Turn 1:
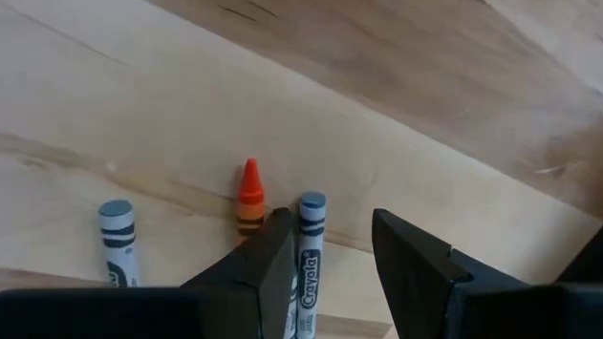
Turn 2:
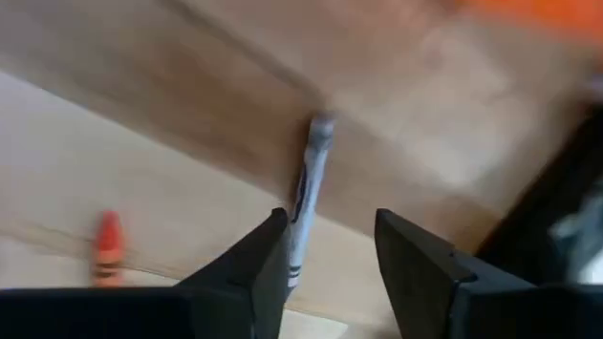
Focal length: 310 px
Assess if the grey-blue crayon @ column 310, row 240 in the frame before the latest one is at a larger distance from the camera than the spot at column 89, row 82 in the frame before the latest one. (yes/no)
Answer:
Yes
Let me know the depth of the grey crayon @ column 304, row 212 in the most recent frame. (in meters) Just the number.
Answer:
0.136
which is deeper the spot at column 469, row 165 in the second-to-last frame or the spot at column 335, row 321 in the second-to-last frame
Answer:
spot at column 335, row 321 in the second-to-last frame
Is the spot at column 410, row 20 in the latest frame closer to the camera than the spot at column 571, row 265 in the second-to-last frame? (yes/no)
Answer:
Yes
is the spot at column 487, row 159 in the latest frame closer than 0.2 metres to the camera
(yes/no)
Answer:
Yes
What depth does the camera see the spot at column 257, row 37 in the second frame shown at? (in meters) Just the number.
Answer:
0.101
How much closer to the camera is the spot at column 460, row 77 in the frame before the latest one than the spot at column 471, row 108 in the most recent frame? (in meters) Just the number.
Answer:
0.038
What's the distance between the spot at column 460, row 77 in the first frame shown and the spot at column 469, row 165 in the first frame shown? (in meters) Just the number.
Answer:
0.036
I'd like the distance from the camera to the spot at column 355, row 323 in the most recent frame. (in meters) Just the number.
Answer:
0.180
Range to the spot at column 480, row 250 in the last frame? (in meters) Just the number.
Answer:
0.186
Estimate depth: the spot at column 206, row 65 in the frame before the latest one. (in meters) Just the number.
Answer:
0.083
